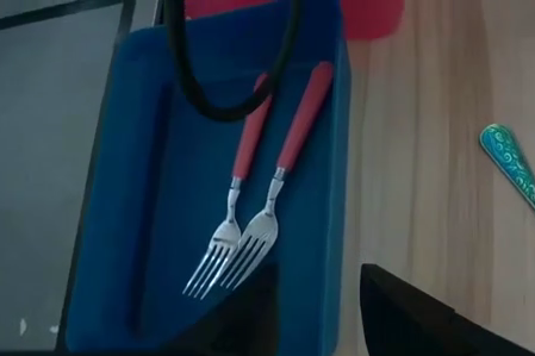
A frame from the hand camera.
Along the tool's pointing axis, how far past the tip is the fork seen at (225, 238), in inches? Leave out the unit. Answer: 7.2
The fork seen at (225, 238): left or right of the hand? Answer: left
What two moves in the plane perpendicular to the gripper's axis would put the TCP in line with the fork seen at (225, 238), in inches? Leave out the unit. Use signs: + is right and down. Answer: [-2.5, 2.5]
